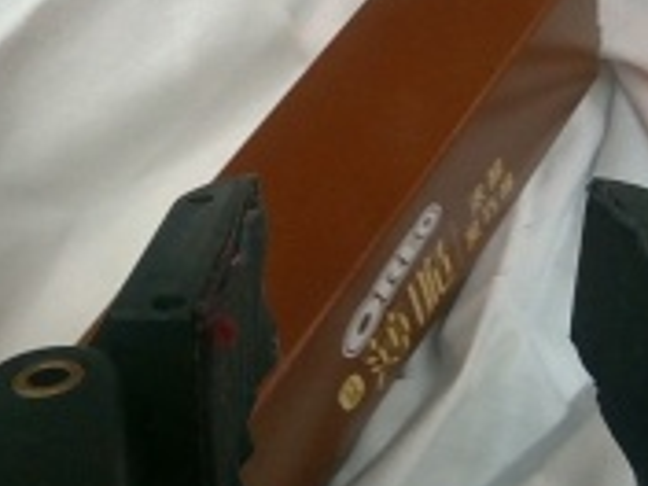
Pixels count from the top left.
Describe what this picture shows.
A long brown Oreo box lies on rumpled white material, with dark gripper jaws in view on the left and right.
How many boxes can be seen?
There is one box.
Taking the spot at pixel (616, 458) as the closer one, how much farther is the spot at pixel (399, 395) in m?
approximately 0.046m
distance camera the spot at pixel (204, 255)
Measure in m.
approximately 0.087m
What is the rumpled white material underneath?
The white material is under the brown box.
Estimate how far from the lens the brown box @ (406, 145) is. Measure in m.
approximately 0.186m
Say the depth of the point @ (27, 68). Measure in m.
approximately 0.220m
